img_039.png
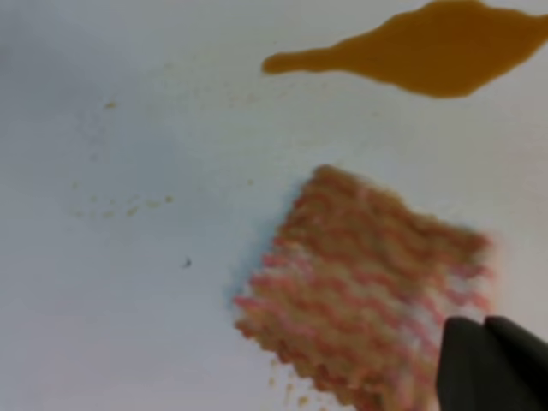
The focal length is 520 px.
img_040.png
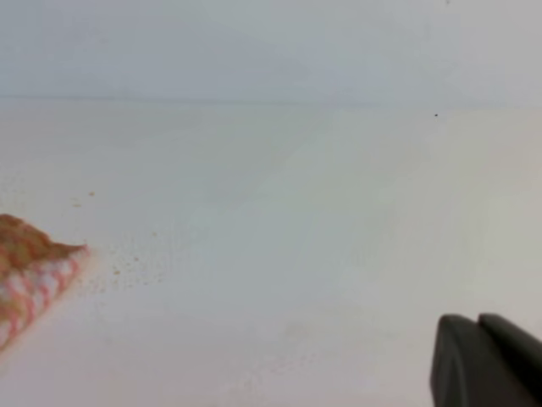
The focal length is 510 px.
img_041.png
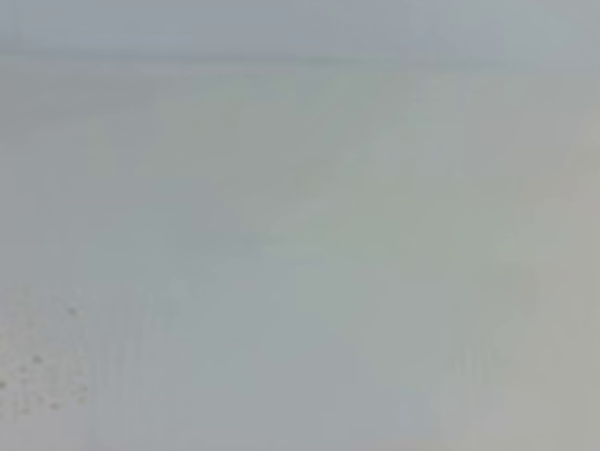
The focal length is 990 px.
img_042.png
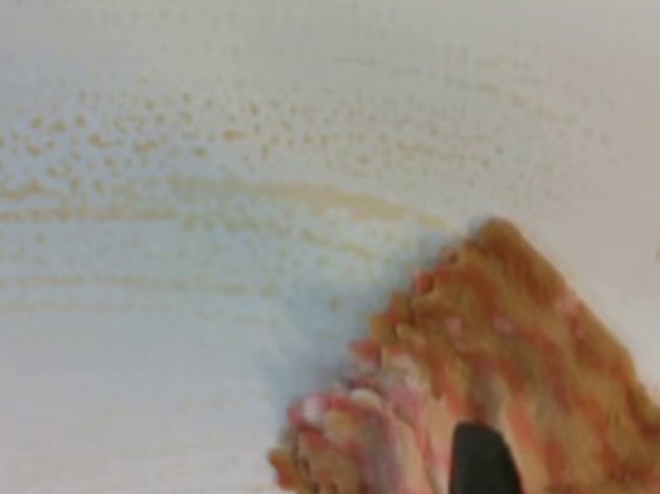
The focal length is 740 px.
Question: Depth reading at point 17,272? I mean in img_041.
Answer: 40.1 centimeters.

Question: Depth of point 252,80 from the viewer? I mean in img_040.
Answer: 55.5 centimeters.

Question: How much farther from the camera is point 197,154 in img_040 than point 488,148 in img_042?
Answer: 26.4 centimeters.

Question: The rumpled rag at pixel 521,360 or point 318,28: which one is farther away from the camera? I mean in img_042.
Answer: Point 318,28.

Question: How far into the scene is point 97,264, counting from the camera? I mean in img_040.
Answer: 35.8 centimeters.

